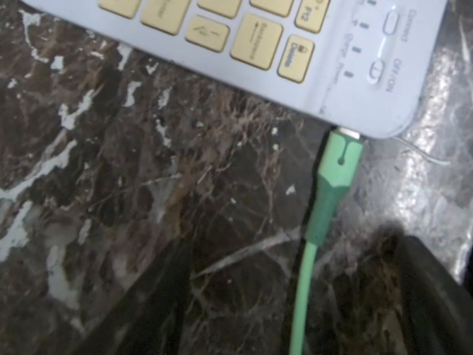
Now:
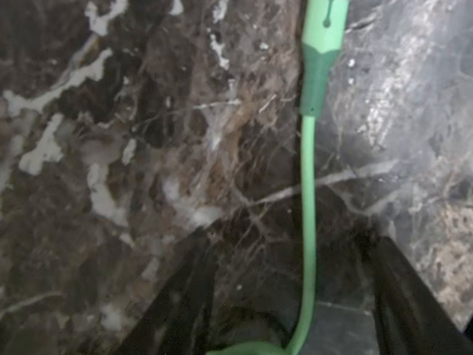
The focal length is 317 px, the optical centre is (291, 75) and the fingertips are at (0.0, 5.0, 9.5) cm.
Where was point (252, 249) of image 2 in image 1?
[195, 327]
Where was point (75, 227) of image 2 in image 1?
[31, 315]
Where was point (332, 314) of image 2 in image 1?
out of view
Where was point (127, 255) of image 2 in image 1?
[76, 341]
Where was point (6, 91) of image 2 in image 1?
out of view
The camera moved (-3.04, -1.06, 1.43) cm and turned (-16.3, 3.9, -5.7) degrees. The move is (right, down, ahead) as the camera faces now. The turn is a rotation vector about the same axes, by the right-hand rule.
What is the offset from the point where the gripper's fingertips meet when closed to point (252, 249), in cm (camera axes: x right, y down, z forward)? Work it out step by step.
In image 1: (195, 327)
Lens distortion: small
With the camera's turn undone = (195, 327) rotated by (16.3, -3.9, 5.7) degrees = (170, 198)
Shift in x = 170 - 252 = -82 px
Pixels from centre = 170 - 291 = -121 px
Depth = (focal length × move right - pixels from centre × move ahead) / shift = (317 × (-3.04) - (-121) × 1.43) / (-82) = (-963.68 - (-173.03)) / (-82) = -790.65 / (-82) = 9.6 cm
Right of the camera ≈ -1.2 cm
Down from the camera ≈ 4.9 cm
From the fingertips = (right, down, depth) - fingertips = (-1.2, 4.9, 9.6) - (0.0, 5.0, 9.5) = (-1.2, -0.1, 0.1) cm
Would closing now pinch that exact spot? yes
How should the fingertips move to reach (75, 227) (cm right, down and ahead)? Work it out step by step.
In image 1: (31, 315)
Lens distortion: small
With the camera's turn undone = (31, 315) rotated by (16.3, -3.9, 5.7) degrees = (18, 181)
Shift in x = 18 - 75 = -57 px
Pixels from centre = 18 - 291 = -273 px
Depth = (focal length × move right - pixels from centre × move ahead) / shift = (317 × (-3.04) - (-273) × 1.43) / (-57) = (-963.68 - (-390.39)) / (-57) = -573.29 / (-57) = 10.1 cm
Right of the camera ≈ -6.9 cm
Down from the camera ≈ 4.5 cm
From the fingertips = (right, down, depth) - fingertips = (-6.9, 4.5, 10.1) - (0.0, 5.0, 9.5) = (-6.9, -0.5, 0.6) cm
Would closing now pinch that exact spot? no
